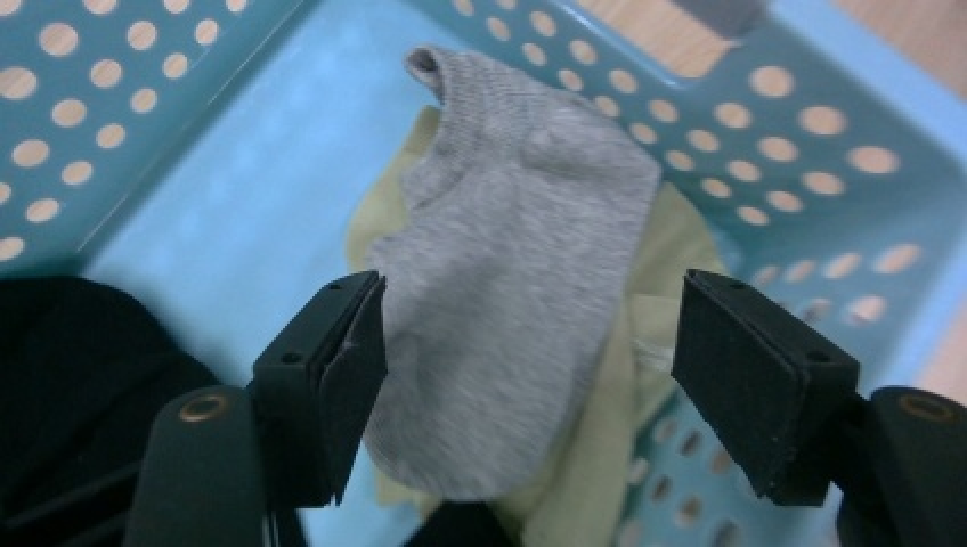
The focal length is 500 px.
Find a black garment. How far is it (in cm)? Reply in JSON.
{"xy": [94, 368], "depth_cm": 14.9}
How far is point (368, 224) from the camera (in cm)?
17.3
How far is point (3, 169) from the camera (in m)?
0.134
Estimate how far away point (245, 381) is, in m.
0.167
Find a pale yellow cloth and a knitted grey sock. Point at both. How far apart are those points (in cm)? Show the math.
Pale yellow cloth: at (562, 511), depth ≈ 14.4 cm
Knitted grey sock: at (527, 188), depth ≈ 15.8 cm
Difference across the image ≈ 9.7 cm
Depth difference = 15.8 − 14.4 = 1.4 cm
Total distance = √(difference across the image² + depth difference²) = √(9.7² + 1.4²) = 9.8 cm
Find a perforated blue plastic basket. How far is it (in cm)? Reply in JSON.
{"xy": [206, 117], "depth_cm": 17.5}
